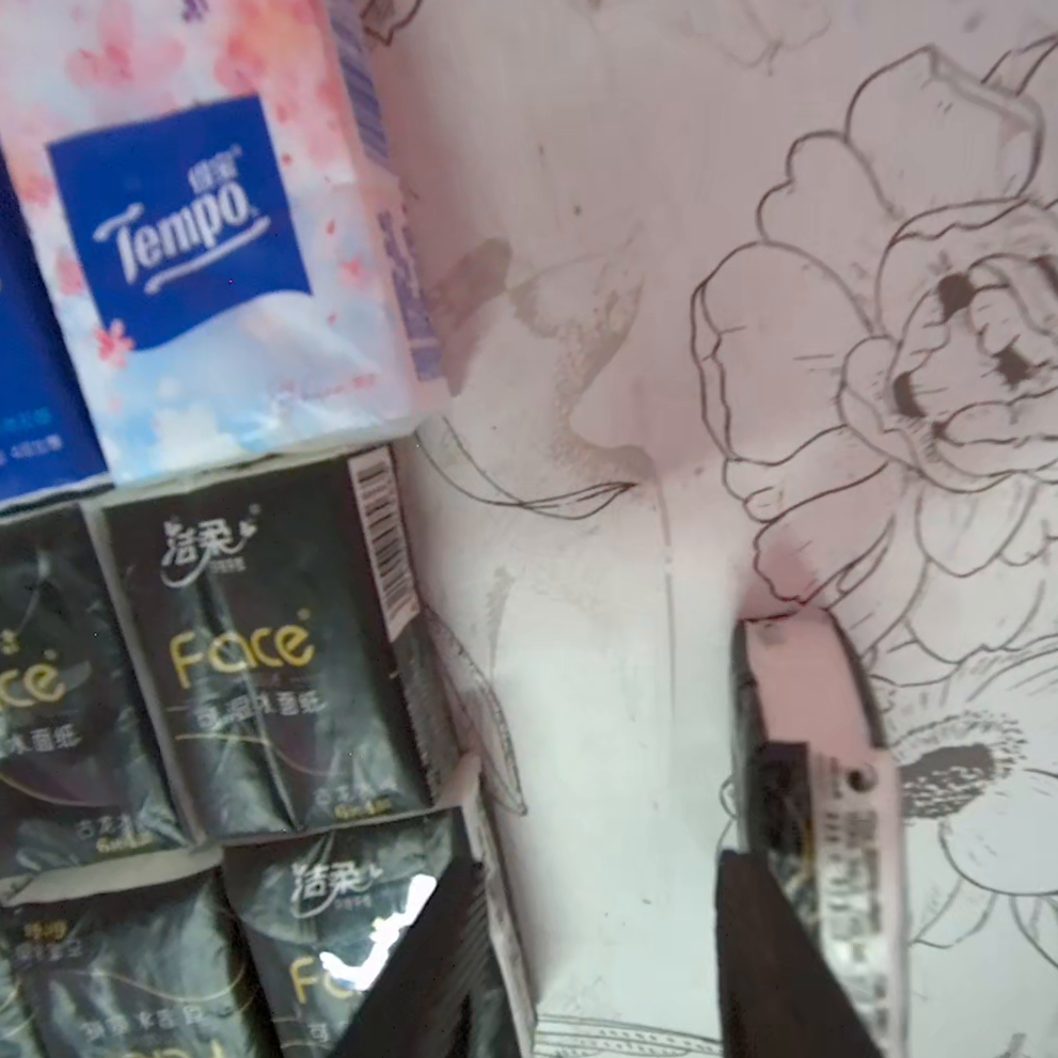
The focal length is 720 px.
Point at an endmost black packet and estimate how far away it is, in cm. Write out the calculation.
Position in the image: (133, 972)
Edge pixels: (48, 1052), (254, 983)
Size in pixels = sqrt((254 - 48)^2 + (1052 - 983)^2) = 217 px
True size ≈ 4.5 cm
Distance = focal length * true size / size in pixels = 720 * 4.5 / 217 = 14.9 cm
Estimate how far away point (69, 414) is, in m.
0.114
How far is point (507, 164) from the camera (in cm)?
13.0
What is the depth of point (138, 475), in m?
0.116
